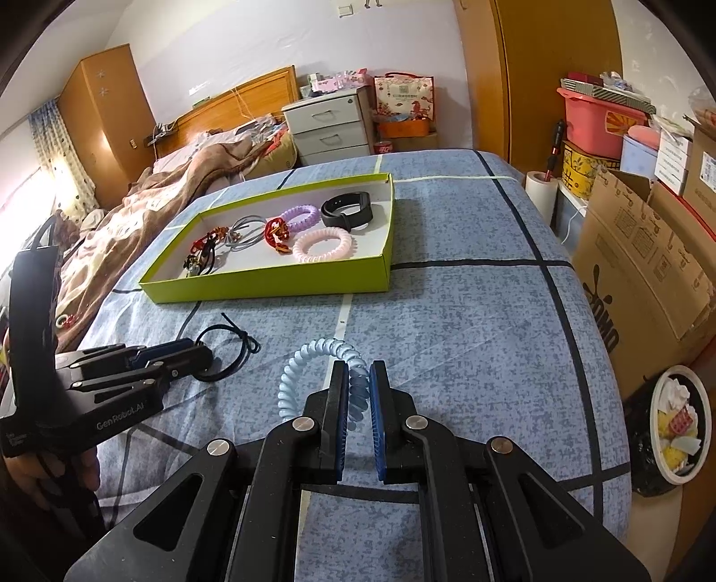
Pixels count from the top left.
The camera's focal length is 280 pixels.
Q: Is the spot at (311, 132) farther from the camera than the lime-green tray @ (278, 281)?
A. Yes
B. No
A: A. Yes
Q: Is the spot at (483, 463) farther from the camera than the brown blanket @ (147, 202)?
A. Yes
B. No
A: B. No
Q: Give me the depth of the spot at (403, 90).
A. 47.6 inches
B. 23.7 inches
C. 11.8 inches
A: A. 47.6 inches
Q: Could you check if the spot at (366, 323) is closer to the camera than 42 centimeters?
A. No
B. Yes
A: B. Yes
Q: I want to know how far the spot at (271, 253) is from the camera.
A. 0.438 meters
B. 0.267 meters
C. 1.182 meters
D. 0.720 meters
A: B. 0.267 meters
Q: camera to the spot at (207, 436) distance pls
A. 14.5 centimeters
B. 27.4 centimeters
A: A. 14.5 centimeters
